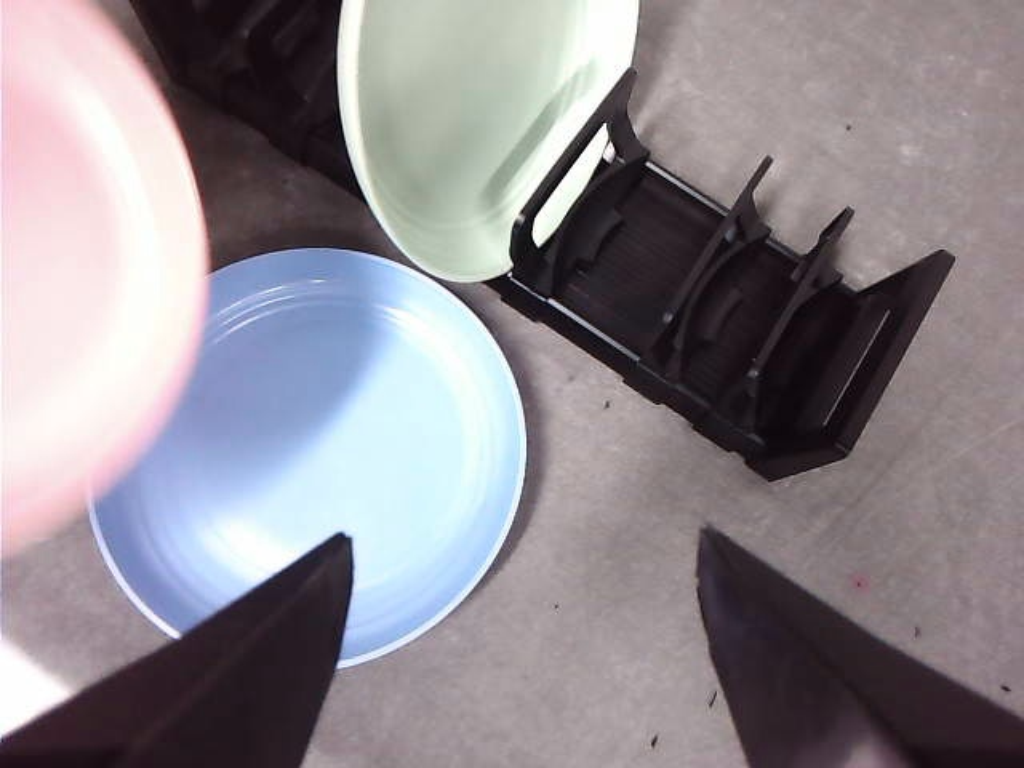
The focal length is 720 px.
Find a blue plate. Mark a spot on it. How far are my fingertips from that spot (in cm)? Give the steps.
Where the fingertips would meet: pixel (530, 554), depth ≈ 12.3 cm
Blue plate: pixel (320, 432), depth ≈ 36.4 cm
Forward = object depth − fingertip depth = 36.4 − 12.3 = 24.1 cm
Right of the fingertips ≈ -10.4 cm
Down from the fingertips ≈ -0.4 cm
Distance = √(forward² + right² + down²) = √(24.1² + (-10.4)² + (-0.4)²) = 26.3 cm
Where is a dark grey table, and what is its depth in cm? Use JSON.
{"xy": [896, 162], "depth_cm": 45.0}
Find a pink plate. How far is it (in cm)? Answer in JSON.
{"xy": [80, 272], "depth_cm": 25.0}
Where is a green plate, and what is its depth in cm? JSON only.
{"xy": [474, 122], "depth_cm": 34.8}
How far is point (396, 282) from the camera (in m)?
0.38
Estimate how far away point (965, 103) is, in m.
0.47
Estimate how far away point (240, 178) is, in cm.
39.9
